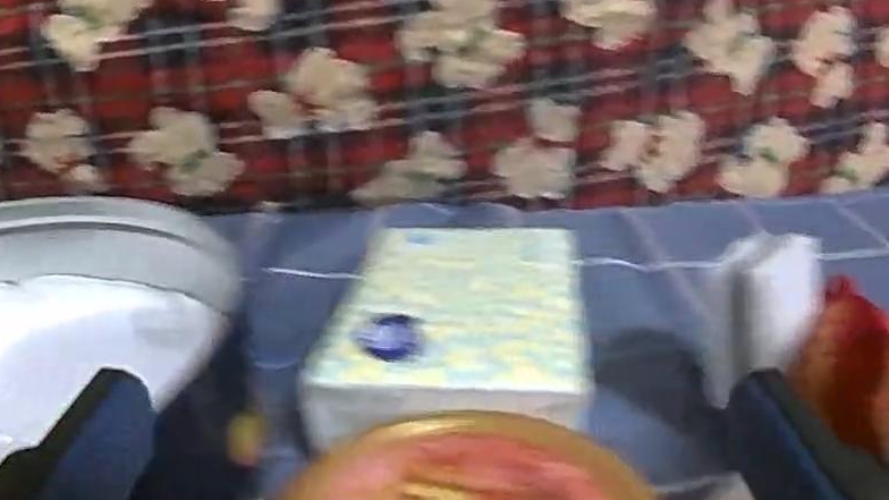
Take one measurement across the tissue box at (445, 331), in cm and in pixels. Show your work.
Physical size: about 9.8 cm
Endpoints: (318, 342), (583, 321)
Apparent size = sqrt((583 - 318)^2 + (342 - 321)^2) = 266 px
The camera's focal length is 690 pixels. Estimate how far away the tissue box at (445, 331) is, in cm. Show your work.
Distance = focal length * physical size / apparent size = 690 * 9.8 / 266 = 25.4 cm
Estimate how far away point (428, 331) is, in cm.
24.4
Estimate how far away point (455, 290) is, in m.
0.27
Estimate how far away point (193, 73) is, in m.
0.43
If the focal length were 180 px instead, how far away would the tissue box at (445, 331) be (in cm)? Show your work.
Distance = focal length * physical size / apparent size = 180 * 9.8 / 266 = 6.6 cm
